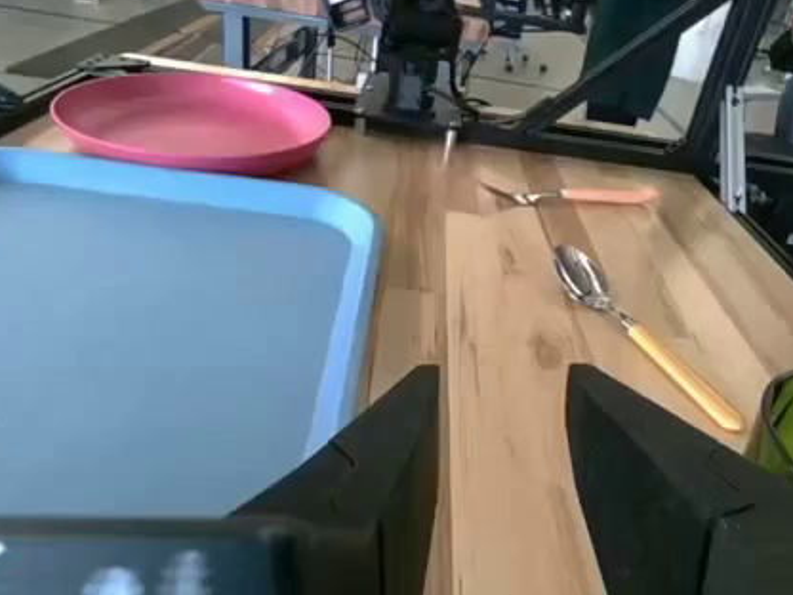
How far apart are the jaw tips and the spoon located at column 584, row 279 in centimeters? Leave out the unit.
37.1
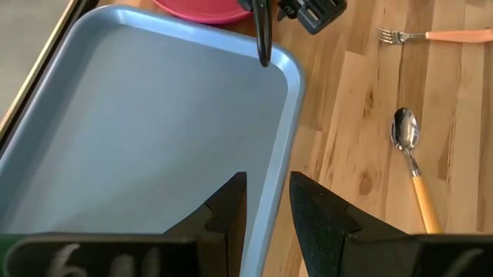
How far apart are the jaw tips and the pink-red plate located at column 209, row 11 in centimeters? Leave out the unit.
36.8
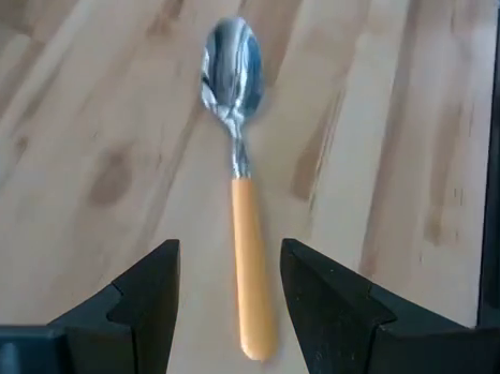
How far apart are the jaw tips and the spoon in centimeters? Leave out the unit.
13.7
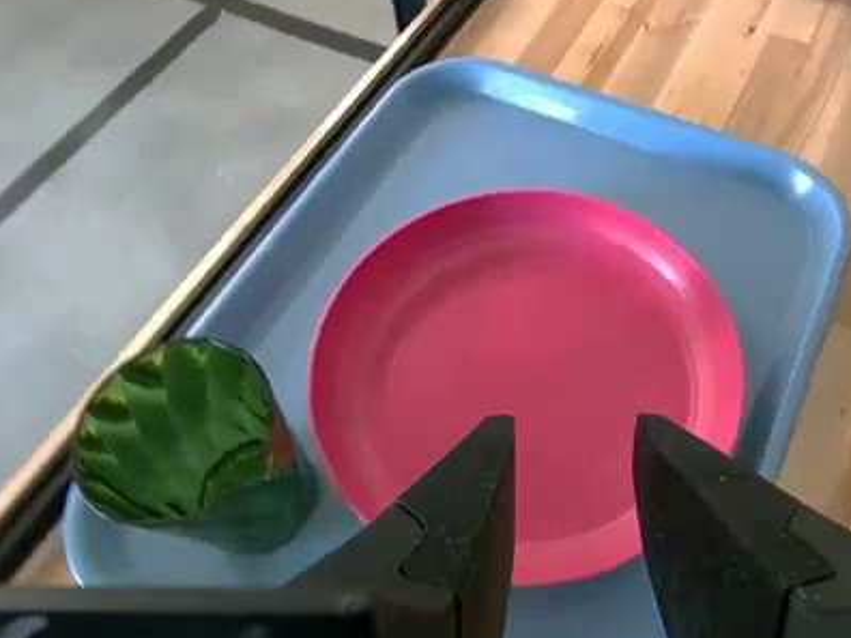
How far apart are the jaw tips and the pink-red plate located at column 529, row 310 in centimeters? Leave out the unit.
34.5
